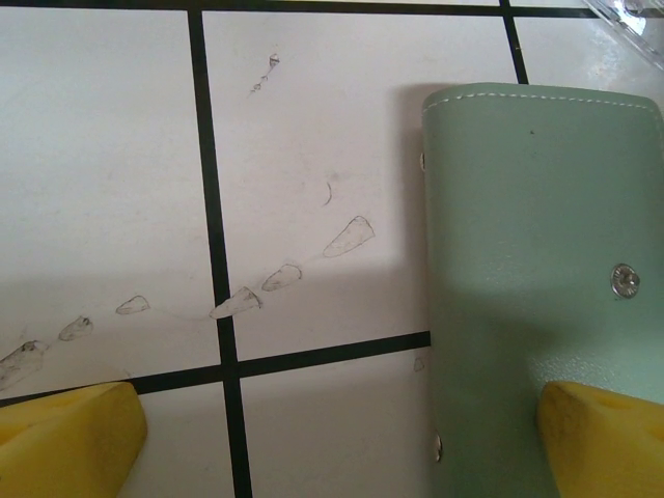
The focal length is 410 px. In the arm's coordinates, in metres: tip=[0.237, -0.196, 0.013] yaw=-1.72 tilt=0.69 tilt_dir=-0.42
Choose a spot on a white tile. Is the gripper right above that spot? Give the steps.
White tile: pixel (342, 430)
Where the gripper would land: (328, 395)
Offset right in the picture ≈ 0.003 m
Offset up in the picture ≈ -0.009 m
Picture right, in the arm's axes = (cos(yaw), sin(yaw)) = (cos(-1.72), sin(-1.72)) = (-0.149, -0.989)
Picture up, in the arm's axes = (-sin(yaw), cos(yaw)) = (0.989, -0.149)
Move = offset right * picture right + offset up * picture up = 0.003 * (-0.149, -0.989) + (-0.009) * (0.989, -0.149) = (-0.009, -0.002) m
Goal = tip + move = (0.237, -0.196) + (-0.009, -0.002) = (0.228, -0.198) m
Distance to move = sqrt((-0.009)^2 + (-0.002)^2) = 0.009 m
Lined up (within 0.02 m)? 0.009 < 0.02, so yes
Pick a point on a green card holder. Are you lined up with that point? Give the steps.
Green card holder: pixel (545, 175)
Where the gripper would land: (328, 395)
Offset right in the picture ≈ 0.050 m
Offset up in the picture ≈ 0.053 m
Picture right, in the arm's axes = (cos(yaw), sin(yaw)) = (cos(-1.72), sin(-1.72)) = (-0.149, -0.989)
Picture up, in the arm's axes = (-sin(yaw), cos(yaw)) = (0.989, -0.149)
Move = offset right * picture right + offset up * picture up = 0.050 * (-0.149, -0.989) + 0.053 * (0.989, -0.149) = (0.045, -0.057) m
Goal = tip + move = (0.237, -0.196) + (0.045, -0.057) = (0.282, -0.253) m
Distance to move = sqrt(0.045^2 + (-0.057)^2) = 0.073 m
Lined up (within 0.02 m)? 0.073 >= 0.02, so no
